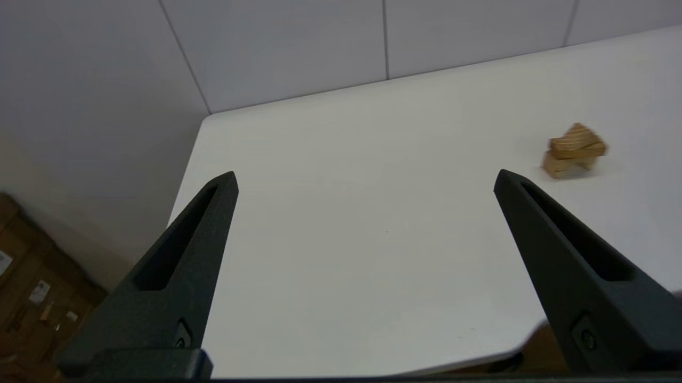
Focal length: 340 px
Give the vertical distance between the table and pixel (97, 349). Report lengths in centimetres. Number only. 29.1
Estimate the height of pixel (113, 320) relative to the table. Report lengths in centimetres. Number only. 29.0
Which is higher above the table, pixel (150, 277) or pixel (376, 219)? pixel (150, 277)
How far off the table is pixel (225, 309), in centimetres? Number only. 0.0
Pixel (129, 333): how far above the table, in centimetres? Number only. 29.0
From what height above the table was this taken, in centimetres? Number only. 34.7
